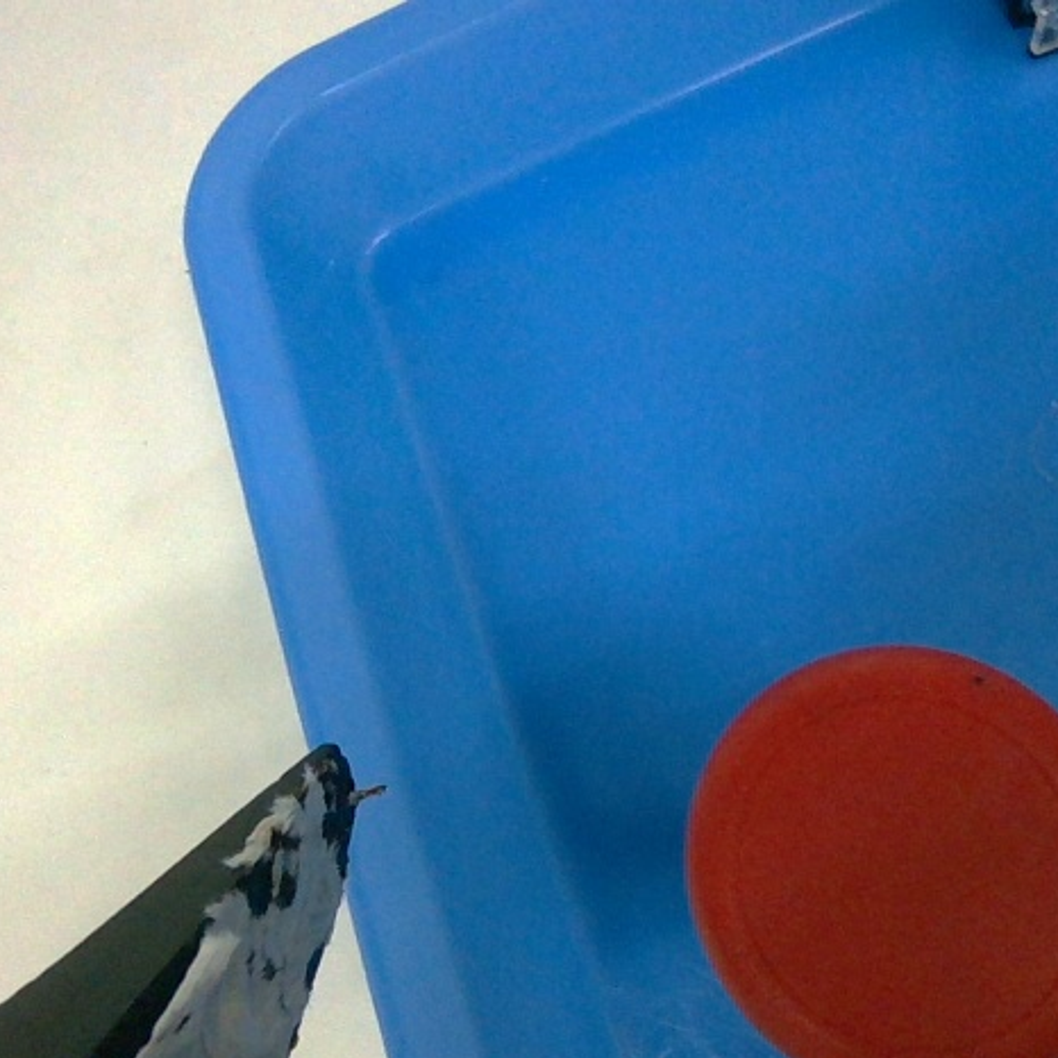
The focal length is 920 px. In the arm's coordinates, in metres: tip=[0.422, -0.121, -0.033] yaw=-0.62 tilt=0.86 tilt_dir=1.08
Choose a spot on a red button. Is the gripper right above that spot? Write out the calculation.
Red button: pixel (913, 863)
Where the gripper would land: (734, 775)
Offset right in the picture ~ 0.016 m
Offset up in the picture ~ -0.009 m
Picture right, in the arm's axes = (cos(yaw), sin(yaw)) = (cos(-0.62), sin(-0.62)) = (0.814, -0.581)
Picture up, in the arm's axes = (-sin(yaw), cos(yaw)) = (0.581, 0.814)
Move = offset right * picture right + offset up * picture up = 0.016 * (0.814, -0.581) + (-0.009) * (0.581, 0.814) = (0.008, -0.017) m
Goal = tip + move = (0.422, -0.121) + (0.008, -0.017) = (0.430, -0.138) m
Length of the move = sqrt(0.008**2 + (-0.017)**2) = 0.019 m
Lined up (within 0.02 m)? 0.019 < 0.02, so yes
